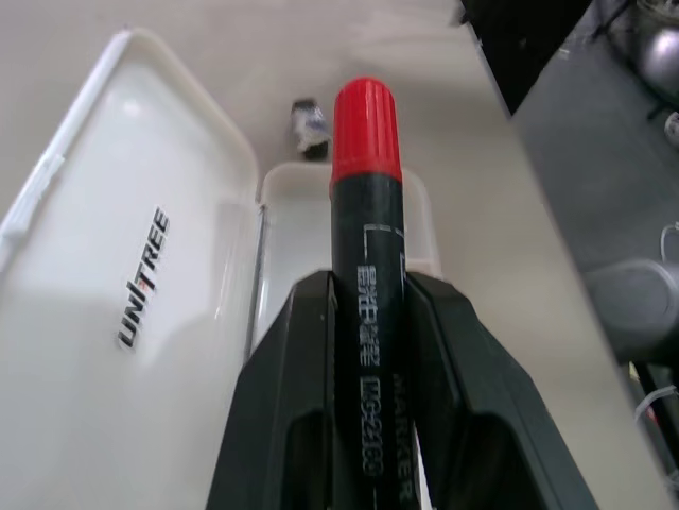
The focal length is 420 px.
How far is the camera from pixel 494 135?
10.96 inches

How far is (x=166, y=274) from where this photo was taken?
137 millimetres

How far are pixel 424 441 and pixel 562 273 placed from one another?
0.181 metres

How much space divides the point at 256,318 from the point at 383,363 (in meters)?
0.120

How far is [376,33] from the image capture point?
33.7 centimetres

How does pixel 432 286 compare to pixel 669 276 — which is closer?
pixel 432 286

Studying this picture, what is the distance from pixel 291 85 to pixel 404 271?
24.0 centimetres

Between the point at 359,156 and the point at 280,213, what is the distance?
133mm

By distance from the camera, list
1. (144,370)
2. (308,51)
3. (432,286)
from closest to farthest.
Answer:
(432,286)
(144,370)
(308,51)

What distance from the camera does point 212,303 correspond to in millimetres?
155

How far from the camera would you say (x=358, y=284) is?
3.38 inches

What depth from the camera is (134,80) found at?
156 millimetres

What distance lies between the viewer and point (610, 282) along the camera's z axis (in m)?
0.357

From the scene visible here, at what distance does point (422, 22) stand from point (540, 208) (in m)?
0.207

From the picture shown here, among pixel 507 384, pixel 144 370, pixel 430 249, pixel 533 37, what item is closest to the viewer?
pixel 507 384

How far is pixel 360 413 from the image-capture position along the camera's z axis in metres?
0.076

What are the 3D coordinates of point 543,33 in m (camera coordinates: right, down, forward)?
(0.420, -0.458, 0.847)

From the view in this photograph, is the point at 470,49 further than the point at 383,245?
Yes

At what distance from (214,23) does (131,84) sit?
8.56 inches

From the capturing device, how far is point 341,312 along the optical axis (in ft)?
0.279

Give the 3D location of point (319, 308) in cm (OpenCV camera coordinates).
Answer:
(-0.3, 0.9, 7.4)

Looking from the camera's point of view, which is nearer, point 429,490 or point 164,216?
point 429,490

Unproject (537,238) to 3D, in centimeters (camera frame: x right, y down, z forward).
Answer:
(11.0, -1.0, 23.0)
